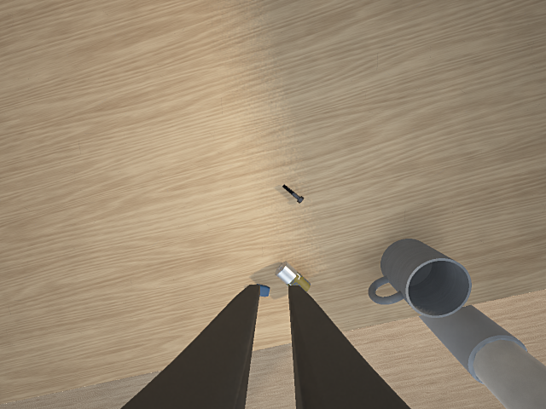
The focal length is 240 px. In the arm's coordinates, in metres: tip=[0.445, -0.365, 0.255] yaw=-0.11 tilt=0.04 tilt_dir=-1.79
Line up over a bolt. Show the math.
Bolt: pixel (293, 194)
Going straight down, the gripper lands at: (277, 213)
Offset right in the picture ≈ 0.024 m
Offset up in the picture ≈ 0.029 m
Picture right, in the arm's axes = (cos(yaw), sin(yaw)) = (cos(-0.11), sin(-0.11)) = (0.994, -0.110)
Picture up, in the arm's axes = (-sin(yaw), cos(yaw)) = (0.110, 0.994)
Move = offset right × picture right + offset up × picture up = 0.024 × (0.994, -0.110) + 0.029 × (0.110, 0.994) = (0.027, 0.026) m
Goal = tip + move = (0.445, -0.365) + (0.027, 0.026) = (0.472, -0.339) m
Distance to move = √(0.027² + 0.026²) = 0.037 m
Lined up before the move (within 0.02 m)? 0.037 ≥ 0.02, so no
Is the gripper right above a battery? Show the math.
Battery: pixel (292, 276)
Going straight down, the gripper lands at: (277, 213)
Offset right in the picture ≈ 0.022 m
Offset up in the picture ≈ -0.088 m
Picture right, in the arm's axes = (cos(yaw), sin(yaw)) = (cos(-0.11), sin(-0.11)) = (0.994, -0.110)
Picture up, in the arm's axes = (-sin(yaw), cos(yaw)) = (0.110, 0.994)
Move = offset right × picture right + offset up × picture up = 0.022 × (0.994, -0.110) + (-0.088) × (0.110, 0.994) = (0.012, -0.090) m
Goal = tip + move = (0.445, -0.365) + (0.012, -0.090) = (0.457, -0.455) m
Distance to move = √(0.012² + (-0.090)²) = 0.091 m
Lined up (within 0.02 m)? 0.091 ≥ 0.02, so no
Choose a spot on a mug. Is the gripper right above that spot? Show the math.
Mug: pixel (427, 285)
Going straight down, the gripper lands at: (277, 213)
Offset right in the picture ≈ 0.222 m
Offset up in the picture ≈ -0.102 m
Picture right, in the arm's axes = (cos(yaw), sin(yaw)) = (cos(-0.11), sin(-0.11)) = (0.994, -0.110)
Picture up, in the arm's axes = (-sin(yaw), cos(yaw)) = (0.110, 0.994)
Move = offset right × picture right + offset up × picture up = 0.222 × (0.994, -0.110) + (-0.102) × (0.110, 0.994) = (0.209, -0.126) m
Goal = tip + move = (0.445, -0.365) + (0.209, -0.126) = (0.654, -0.491) m
Distance to move = √(0.209² + (-0.126)²) = 0.244 m
Lined up (within 0.02 m)? 0.244 ≥ 0.02, so no
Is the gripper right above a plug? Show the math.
Plug: pixel (264, 290)
Going straight down, the gripper lands at: (277, 213)
Offset right in the picture ≈ -0.020 m
Offset up in the picture ≈ -0.122 m
Picture right, in the arm's axes = (cos(yaw), sin(yaw)) = (cos(-0.11), sin(-0.11)) = (0.994, -0.110)
Picture up, in the arm's axes = (-sin(yaw), cos(yaw)) = (0.110, 0.994)
Move = offset right × picture right + offset up × picture up = -0.020 × (0.994, -0.110) + (-0.122) × (0.110, 0.994) = (-0.033, -0.119) m
Goal = tip + move = (0.445, -0.365) + (-0.033, -0.119) = (0.412, -0.484) m
Distance to move = √((-0.033)² + (-0.119)²) = 0.123 m
Lined up (within 0.02 m)? 0.123 ≥ 0.02, so no
